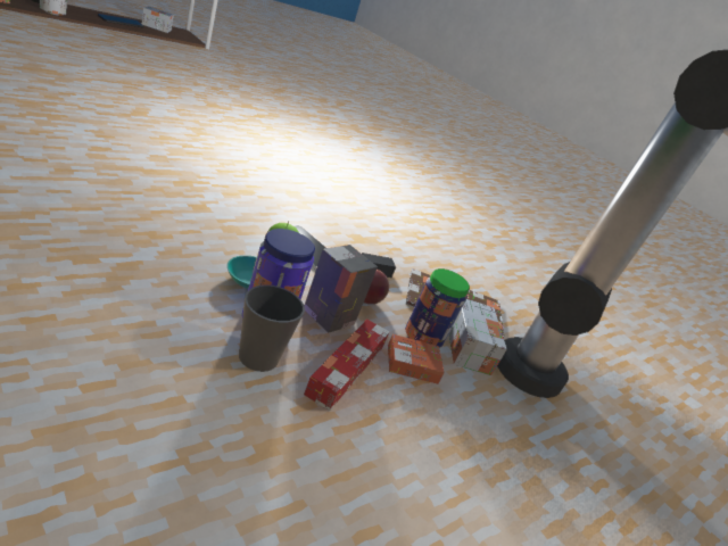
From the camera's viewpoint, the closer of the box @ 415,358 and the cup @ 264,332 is the cup.
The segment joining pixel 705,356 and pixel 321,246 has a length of 97 cm.
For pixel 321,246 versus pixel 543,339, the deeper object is pixel 321,246.
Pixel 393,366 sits 88 cm from the camera.
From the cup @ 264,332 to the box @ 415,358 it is 27 cm.
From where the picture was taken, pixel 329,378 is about 77 cm away.
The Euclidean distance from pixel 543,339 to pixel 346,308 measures 34 cm.
